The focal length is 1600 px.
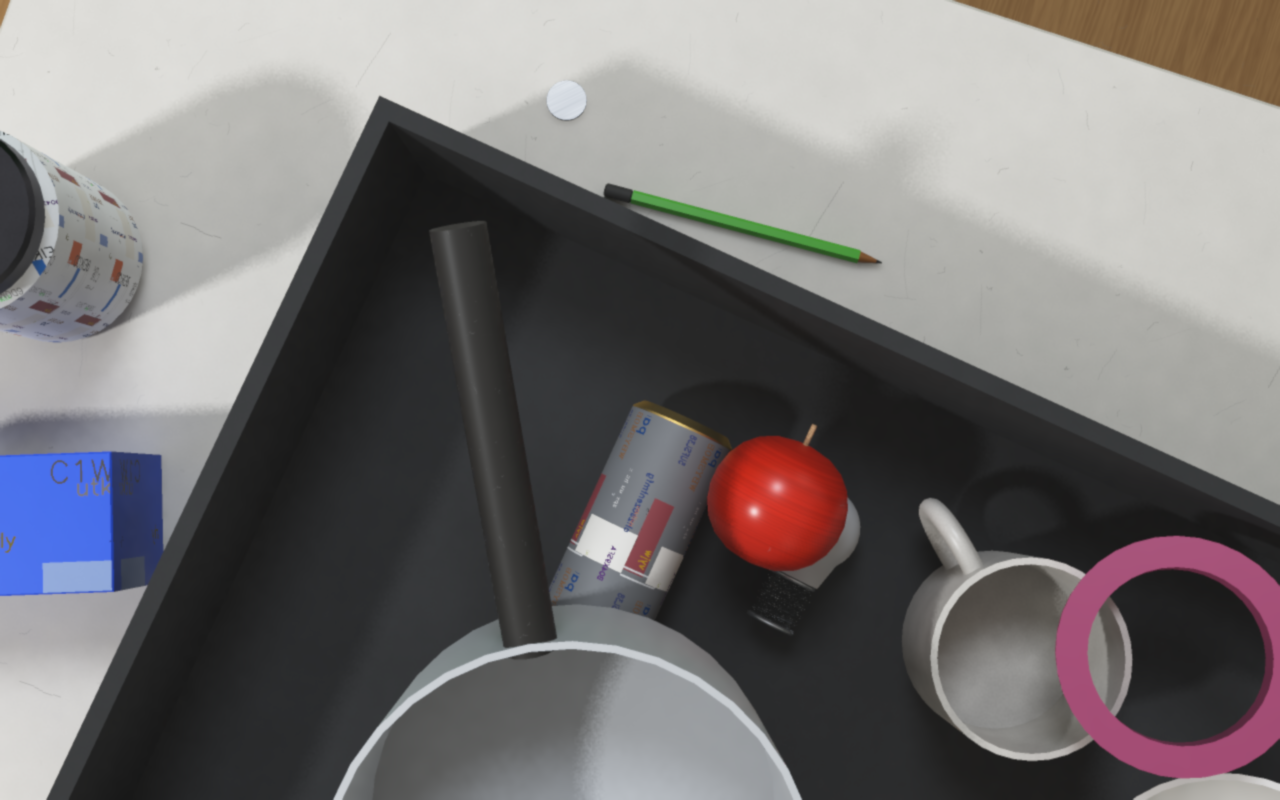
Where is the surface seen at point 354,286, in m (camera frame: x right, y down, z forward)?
(-0.138, -0.055, 0.773)

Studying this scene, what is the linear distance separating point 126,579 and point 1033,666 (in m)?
0.441

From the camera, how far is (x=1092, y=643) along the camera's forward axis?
30.42 inches

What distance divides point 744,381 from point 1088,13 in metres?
1.071

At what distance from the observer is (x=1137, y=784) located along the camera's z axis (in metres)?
0.796

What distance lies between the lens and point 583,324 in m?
0.809

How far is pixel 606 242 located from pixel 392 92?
5.90 inches

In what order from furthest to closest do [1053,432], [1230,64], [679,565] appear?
1. [1230,64]
2. [679,565]
3. [1053,432]

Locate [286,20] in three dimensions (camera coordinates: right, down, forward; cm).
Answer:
(-18.2, -19.5, 82.1)

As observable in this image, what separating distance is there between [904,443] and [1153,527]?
132 millimetres

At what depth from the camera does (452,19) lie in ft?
2.694

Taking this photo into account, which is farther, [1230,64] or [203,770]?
[1230,64]

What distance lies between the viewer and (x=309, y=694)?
0.799 metres

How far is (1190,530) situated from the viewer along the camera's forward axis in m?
0.803

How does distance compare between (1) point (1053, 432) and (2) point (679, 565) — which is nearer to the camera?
(1) point (1053, 432)

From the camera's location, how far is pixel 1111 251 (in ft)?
2.671

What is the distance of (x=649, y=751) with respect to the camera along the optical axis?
745 mm

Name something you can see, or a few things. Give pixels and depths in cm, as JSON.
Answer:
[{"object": "can", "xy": [641, 513], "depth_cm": 75.1}]
